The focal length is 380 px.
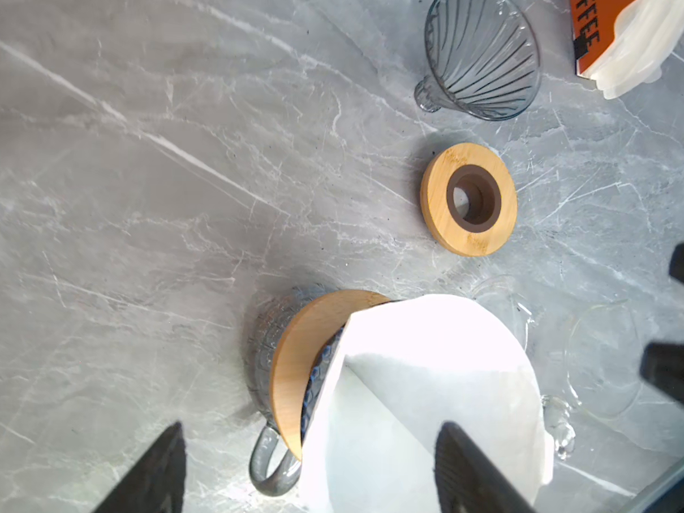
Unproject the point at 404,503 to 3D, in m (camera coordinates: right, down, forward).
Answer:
(0.025, 0.095, 0.168)

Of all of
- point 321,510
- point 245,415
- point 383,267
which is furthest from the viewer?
point 383,267

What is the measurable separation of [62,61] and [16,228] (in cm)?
12.3

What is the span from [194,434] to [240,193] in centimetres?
18.0

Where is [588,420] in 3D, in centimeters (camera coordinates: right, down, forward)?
(25.5, 15.8, 43.1)

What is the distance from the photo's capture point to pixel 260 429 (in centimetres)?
31.1

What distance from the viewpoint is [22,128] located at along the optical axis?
25.8 cm

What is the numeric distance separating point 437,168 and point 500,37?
0.117 m

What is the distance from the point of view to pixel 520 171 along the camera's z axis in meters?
0.417

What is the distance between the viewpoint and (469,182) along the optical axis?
37.4cm

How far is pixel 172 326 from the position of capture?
0.953 feet

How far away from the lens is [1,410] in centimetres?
25.1

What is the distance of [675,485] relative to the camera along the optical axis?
0.466 m

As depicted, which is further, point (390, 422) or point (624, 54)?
point (624, 54)

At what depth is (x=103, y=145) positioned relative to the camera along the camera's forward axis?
0.906ft

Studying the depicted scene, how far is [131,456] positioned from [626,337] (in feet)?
1.651

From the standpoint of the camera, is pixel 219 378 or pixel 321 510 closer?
pixel 321 510
